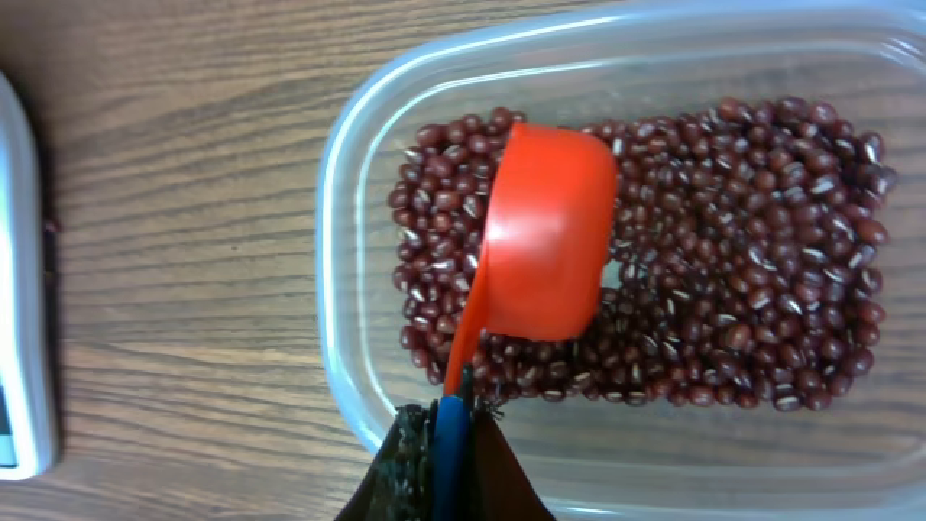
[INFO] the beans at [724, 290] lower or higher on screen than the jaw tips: higher
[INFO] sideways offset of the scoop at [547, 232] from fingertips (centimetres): 2.1 right
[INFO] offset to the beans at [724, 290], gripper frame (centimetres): 8.1 right, 0.3 up and 5.5 forward
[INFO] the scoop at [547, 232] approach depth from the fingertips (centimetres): 3.5
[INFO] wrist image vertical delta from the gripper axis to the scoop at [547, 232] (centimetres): 2.9 up
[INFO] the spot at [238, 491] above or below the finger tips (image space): below
